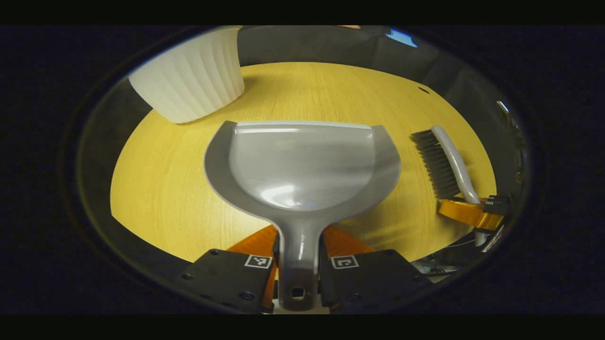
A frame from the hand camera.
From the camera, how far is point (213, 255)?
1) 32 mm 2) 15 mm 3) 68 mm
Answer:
3)
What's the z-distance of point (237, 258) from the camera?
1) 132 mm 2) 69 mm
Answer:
2)
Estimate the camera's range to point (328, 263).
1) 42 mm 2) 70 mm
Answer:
2)
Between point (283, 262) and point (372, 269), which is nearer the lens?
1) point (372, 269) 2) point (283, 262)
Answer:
1)
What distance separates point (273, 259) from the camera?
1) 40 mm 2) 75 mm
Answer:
2)
